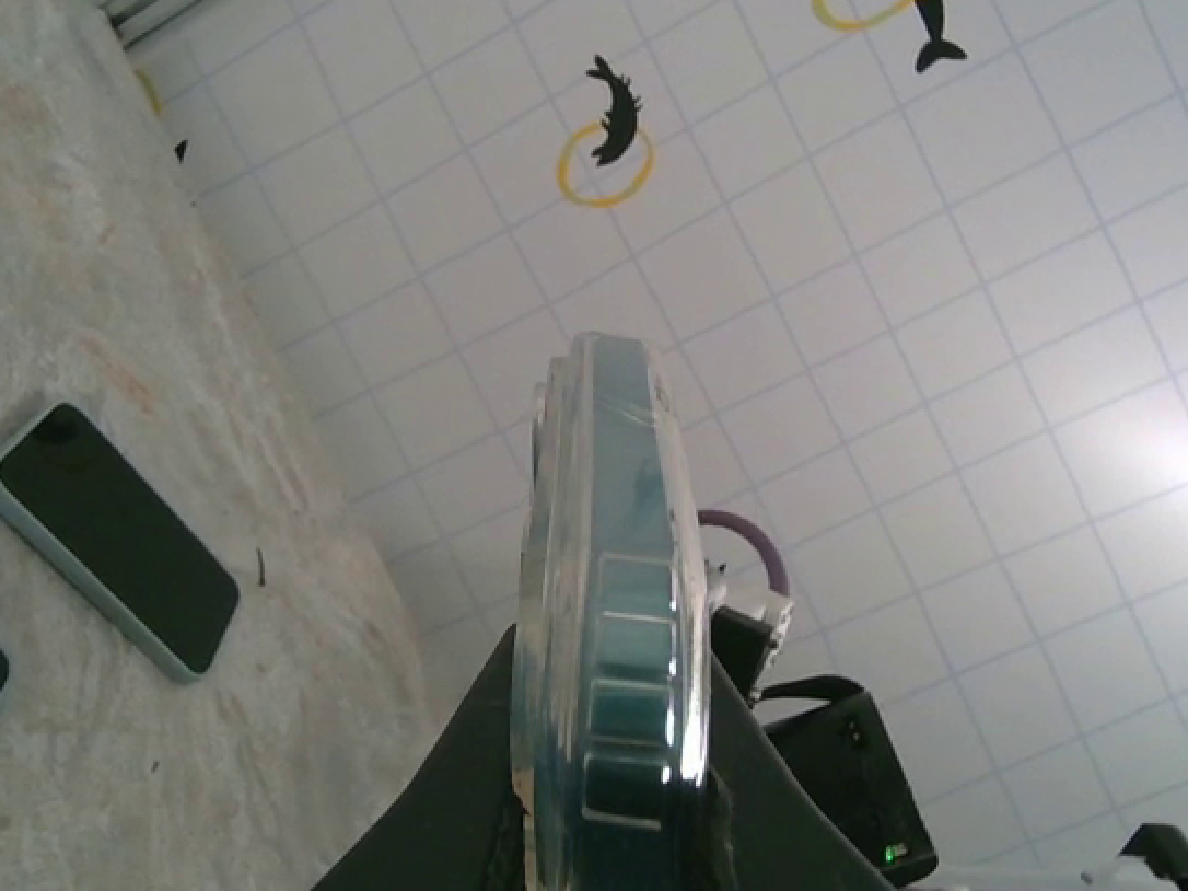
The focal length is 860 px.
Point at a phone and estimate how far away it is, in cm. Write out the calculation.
Pixel: (62, 487)
Edge pixels: (13, 436), (220, 643)
Apparent size = √((220 - 13)² + (643 - 436)²) = 293 px
Real size ≈ 14.7 cm
Distance from the camera = focal length × real size / apparent size = 860 × 14.7 / 293 = 43.1 cm
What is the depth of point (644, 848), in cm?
6.6
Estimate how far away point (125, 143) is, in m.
0.605
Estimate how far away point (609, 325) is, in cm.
71.0
